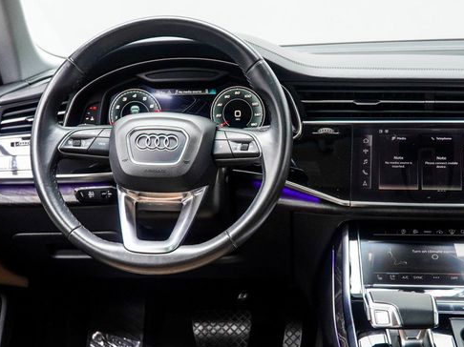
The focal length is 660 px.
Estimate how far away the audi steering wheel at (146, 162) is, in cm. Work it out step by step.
Edges: (30, 146), (292, 146)
Real size ≈ 38.2 cm
Size in pixels = 292 - 30 = 262 px
Depth = focal length * real size / size in pixels = 660 * 38.2 / 262 = 96.2 cm
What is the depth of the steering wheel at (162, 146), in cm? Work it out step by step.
Edges: (30, 146), (292, 146)
Real size ≈ 38.1 cm
Size in pixels = 292 - 30 = 262 px
Depth = focal length * real size / size in pixels = 660 * 38.1 / 262 = 96.0 cm
